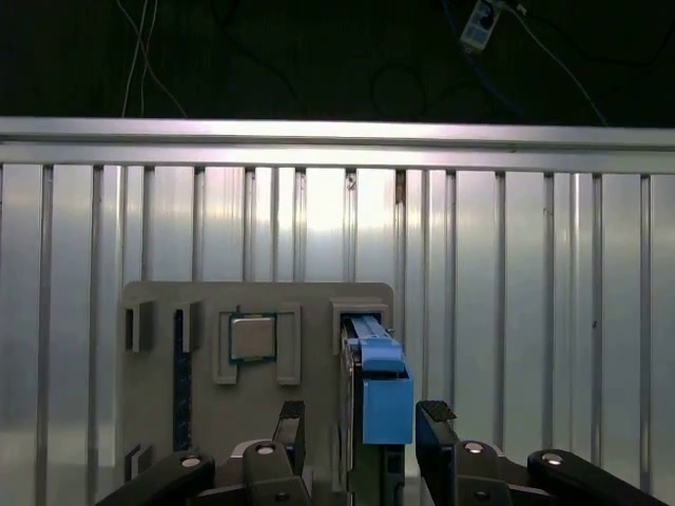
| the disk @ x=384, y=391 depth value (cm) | 17.1 |
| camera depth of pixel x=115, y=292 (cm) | 32.8 |
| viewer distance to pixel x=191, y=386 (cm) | 31.7 |
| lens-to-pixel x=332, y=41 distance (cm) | 116.7 |
